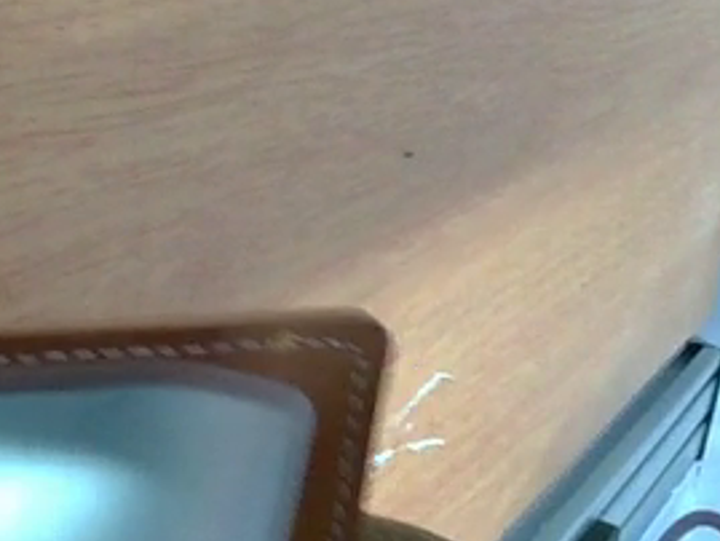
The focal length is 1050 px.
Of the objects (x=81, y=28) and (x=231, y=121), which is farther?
(x=231, y=121)

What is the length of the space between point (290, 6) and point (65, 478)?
10.1 centimetres

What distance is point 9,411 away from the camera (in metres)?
0.102

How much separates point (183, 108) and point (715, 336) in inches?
21.87

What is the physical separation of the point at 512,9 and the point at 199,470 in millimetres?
183

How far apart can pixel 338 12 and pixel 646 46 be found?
202 millimetres

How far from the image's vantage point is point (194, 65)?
6.34 inches

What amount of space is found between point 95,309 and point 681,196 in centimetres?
36.2

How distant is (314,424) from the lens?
0.381 feet

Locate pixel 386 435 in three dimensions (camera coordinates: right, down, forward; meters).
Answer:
(0.006, 0.041, 0.263)

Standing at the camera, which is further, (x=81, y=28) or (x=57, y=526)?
(x=81, y=28)

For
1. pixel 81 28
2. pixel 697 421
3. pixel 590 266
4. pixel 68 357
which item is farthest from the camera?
pixel 697 421

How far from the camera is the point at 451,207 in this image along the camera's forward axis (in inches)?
10.30

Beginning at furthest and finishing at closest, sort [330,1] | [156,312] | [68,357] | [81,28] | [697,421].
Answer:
[697,421]
[330,1]
[156,312]
[81,28]
[68,357]

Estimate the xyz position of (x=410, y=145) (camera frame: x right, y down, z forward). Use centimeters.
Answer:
(1.0, -2.7, 23.5)

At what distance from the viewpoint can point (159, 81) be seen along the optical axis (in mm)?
155

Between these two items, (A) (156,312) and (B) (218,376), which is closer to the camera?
(B) (218,376)

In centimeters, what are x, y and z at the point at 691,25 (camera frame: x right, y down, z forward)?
(11.7, -8.9, 41.5)

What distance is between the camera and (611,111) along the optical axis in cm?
35.7

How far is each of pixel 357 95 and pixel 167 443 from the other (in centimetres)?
11.4

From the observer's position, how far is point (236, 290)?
187 mm

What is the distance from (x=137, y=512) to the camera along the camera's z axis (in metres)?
0.110

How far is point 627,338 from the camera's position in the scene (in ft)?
1.503
